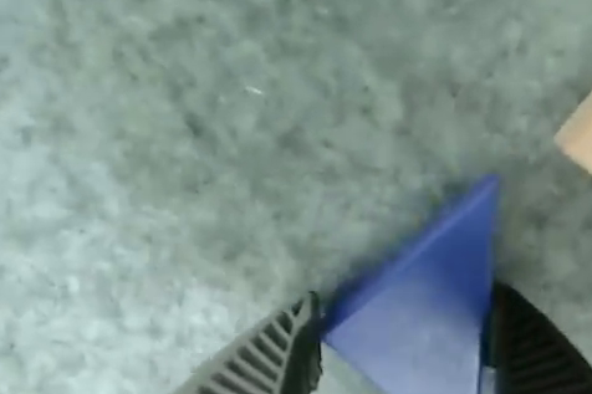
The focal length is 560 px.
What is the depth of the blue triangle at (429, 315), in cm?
10.7
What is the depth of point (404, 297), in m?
0.103
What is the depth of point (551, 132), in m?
0.099
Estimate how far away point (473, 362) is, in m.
0.109
